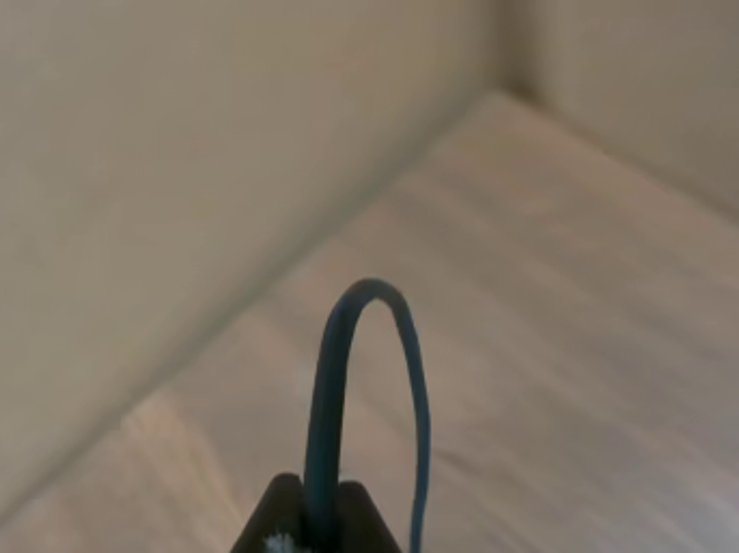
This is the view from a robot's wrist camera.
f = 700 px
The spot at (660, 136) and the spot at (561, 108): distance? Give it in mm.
96 mm
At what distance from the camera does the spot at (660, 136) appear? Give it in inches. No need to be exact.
20 in
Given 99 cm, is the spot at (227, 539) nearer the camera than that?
yes
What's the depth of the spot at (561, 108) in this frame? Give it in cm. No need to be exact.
58 cm
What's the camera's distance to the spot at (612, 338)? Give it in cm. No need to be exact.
48 cm
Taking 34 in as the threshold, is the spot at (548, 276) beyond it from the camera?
no
